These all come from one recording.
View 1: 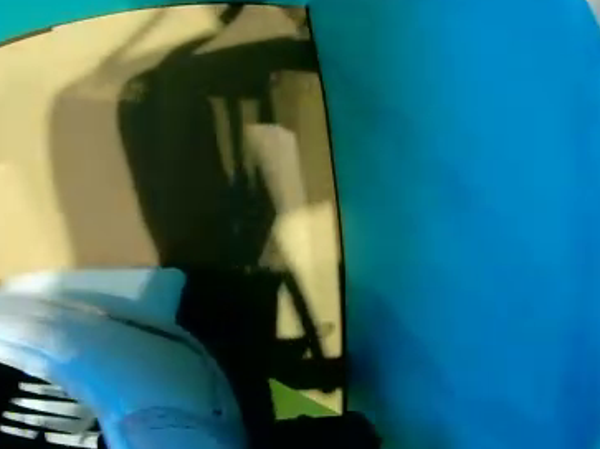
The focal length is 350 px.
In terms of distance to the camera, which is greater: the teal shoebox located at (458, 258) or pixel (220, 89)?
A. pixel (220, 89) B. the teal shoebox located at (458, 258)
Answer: A.
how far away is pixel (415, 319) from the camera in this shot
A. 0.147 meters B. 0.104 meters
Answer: B.
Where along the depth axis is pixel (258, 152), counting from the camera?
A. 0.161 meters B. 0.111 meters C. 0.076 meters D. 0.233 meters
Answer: A.
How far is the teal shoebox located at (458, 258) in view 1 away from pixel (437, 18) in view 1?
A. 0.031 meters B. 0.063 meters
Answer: B.
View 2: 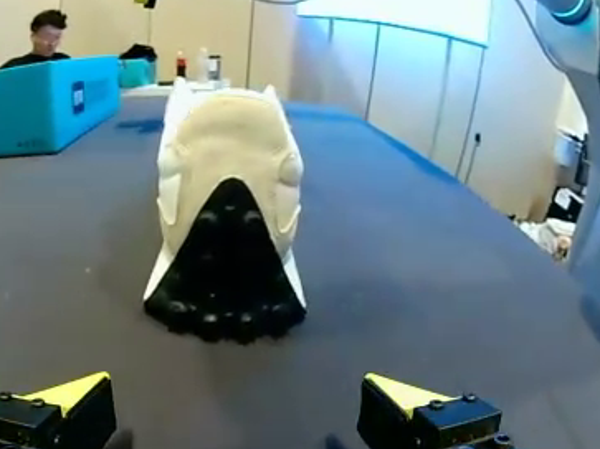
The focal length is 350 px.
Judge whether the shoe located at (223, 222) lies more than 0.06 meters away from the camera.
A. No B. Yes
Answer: B.
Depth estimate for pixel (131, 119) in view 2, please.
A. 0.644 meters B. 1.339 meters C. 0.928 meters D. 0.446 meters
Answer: A.
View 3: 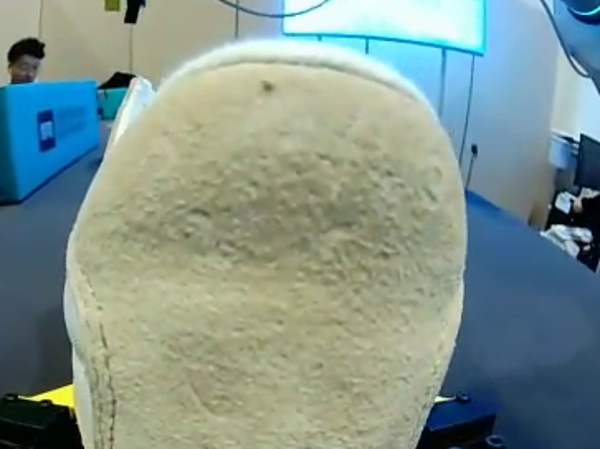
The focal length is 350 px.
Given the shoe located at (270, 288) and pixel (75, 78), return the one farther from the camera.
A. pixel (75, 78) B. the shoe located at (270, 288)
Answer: A.
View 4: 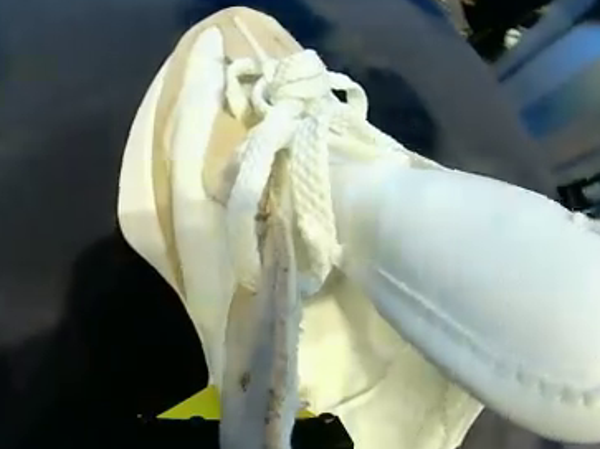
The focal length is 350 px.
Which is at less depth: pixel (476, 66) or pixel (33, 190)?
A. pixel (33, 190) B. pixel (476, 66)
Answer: A.
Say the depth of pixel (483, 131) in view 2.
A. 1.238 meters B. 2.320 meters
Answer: B.
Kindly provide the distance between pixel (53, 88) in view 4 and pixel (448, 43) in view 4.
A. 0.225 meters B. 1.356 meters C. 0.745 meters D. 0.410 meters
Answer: D.
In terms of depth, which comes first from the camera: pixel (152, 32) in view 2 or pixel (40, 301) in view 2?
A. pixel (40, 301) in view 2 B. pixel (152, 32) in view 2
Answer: A.
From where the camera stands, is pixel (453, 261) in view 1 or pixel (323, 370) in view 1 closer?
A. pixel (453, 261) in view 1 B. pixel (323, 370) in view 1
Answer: A.
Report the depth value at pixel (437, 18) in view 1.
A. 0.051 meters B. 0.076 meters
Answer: B.
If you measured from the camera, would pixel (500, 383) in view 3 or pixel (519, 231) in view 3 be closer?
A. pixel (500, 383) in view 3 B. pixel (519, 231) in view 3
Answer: A.
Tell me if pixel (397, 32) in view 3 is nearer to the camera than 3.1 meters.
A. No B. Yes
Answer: B.
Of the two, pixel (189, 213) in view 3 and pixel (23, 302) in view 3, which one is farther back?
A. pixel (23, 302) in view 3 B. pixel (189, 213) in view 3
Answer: A.
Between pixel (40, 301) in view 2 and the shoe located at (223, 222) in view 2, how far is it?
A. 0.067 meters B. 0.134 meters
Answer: B.
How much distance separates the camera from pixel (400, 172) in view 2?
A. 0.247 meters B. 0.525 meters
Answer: B.
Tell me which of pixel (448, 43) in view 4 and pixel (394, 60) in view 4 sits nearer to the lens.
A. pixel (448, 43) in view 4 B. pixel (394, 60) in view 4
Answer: B.
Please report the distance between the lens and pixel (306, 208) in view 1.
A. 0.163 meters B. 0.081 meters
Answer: A.
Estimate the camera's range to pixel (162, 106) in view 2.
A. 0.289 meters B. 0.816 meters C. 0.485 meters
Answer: B.
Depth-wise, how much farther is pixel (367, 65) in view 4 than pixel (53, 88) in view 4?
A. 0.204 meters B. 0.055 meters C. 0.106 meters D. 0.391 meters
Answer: C.
